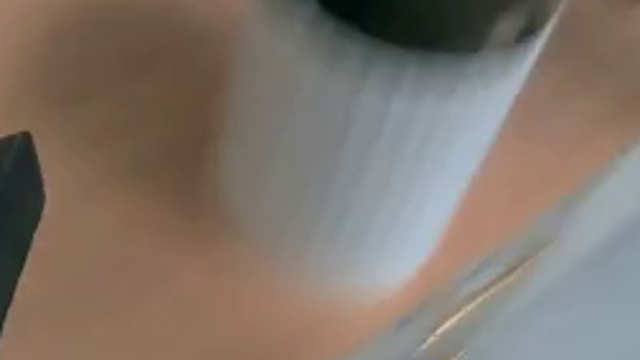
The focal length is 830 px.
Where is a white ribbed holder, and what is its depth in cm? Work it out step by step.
Pixel: (364, 117)
Edge pixels: (251, 14), (494, 135)
Span in pixels = √((494 - 251)² + (135 - 14)²) = 271 px
Actual span ≈ 12.7 cm
Distance = focal length × actual span / span in pixels = 830 × 12.7 / 271 = 38.9 cm
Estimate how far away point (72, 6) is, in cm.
61.2
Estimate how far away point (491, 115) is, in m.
0.384
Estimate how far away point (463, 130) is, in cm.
38.5
